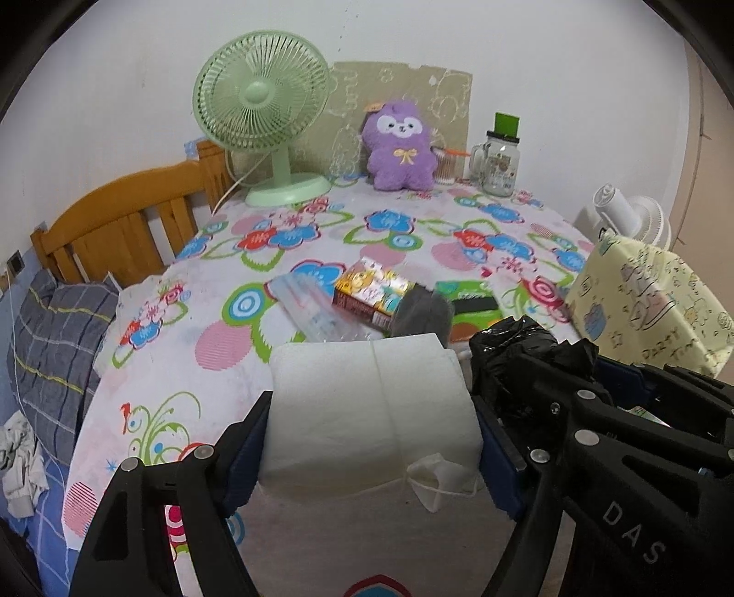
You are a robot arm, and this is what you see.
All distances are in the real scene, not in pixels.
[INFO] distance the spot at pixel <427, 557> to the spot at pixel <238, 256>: 37 cm
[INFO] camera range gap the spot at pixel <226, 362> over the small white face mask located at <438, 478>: 13 cm
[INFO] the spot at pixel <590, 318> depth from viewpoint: 21 cm
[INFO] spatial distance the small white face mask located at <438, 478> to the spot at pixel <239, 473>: 6 cm
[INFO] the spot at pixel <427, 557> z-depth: 11 cm
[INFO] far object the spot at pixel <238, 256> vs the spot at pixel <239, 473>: the spot at pixel <238, 256>
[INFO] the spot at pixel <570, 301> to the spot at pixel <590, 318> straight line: 3 cm
